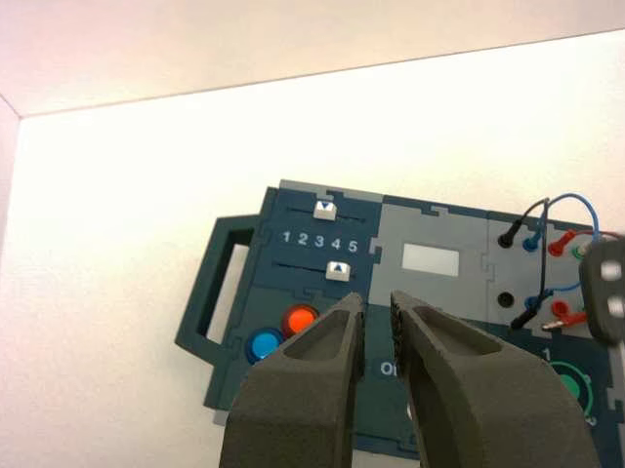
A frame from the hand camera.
Q: Which one is more in the foreground, the point at (379,201) or the point at (513,46)?
a: the point at (513,46)
b: the point at (379,201)
A: b
Q: Identify the one closer to the camera: the point at (229,365) or the point at (83,274).
a: the point at (83,274)
b: the point at (229,365)
A: b
Q: Work out how far the point at (406,256) is from the camera's viewpoint.
a: 36.4 centimetres
b: 17.4 centimetres
A: a
Q: what is distance of the point at (188,392) to the camera
a: 40.5 centimetres
b: 83.3 centimetres
c: 171.6 centimetres
d: 19.6 centimetres
A: a
Q: Where along the depth axis is the point at (13,442), counting from the camera?
a: 65.8 centimetres
b: 39.4 centimetres
A: b
